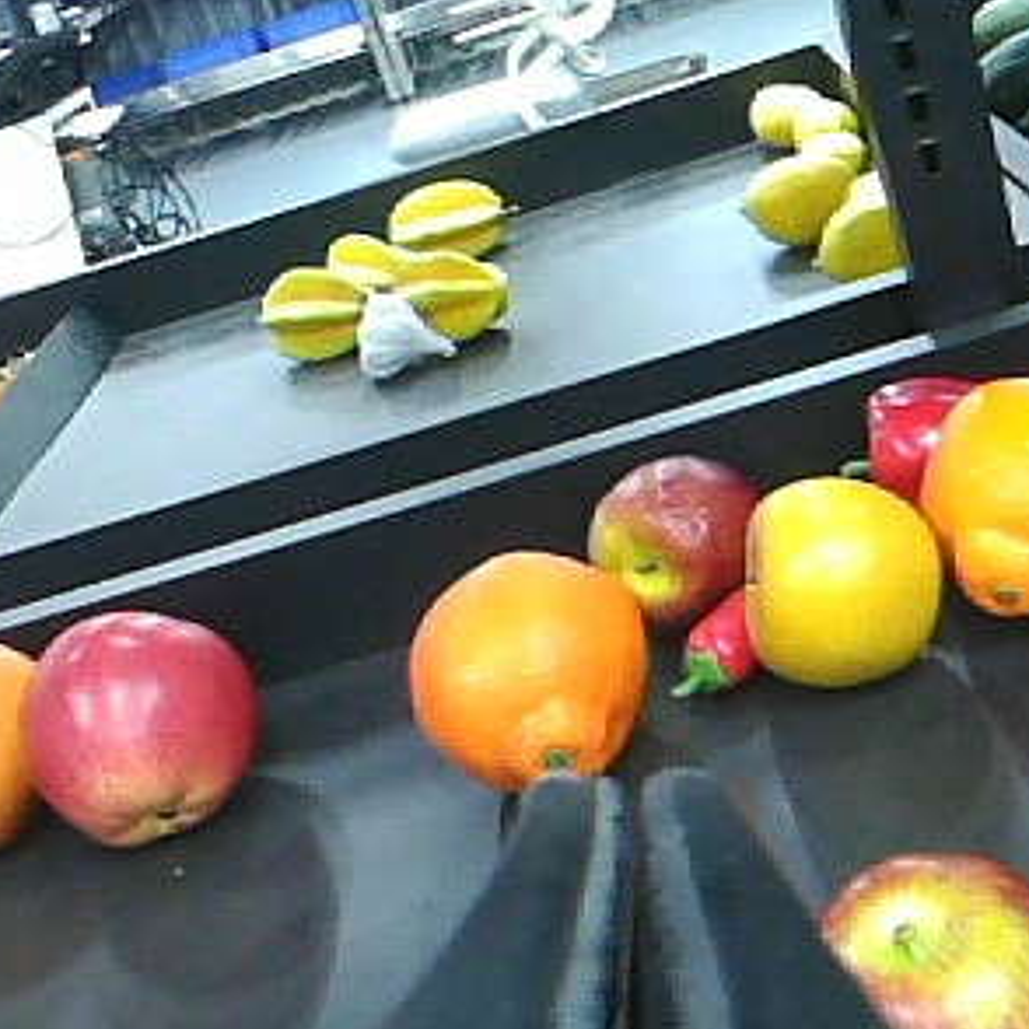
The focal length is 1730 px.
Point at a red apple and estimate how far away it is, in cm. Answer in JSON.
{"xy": [138, 698], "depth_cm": 70.7}
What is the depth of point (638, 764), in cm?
68.2
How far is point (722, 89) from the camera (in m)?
1.559
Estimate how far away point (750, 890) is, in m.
0.100
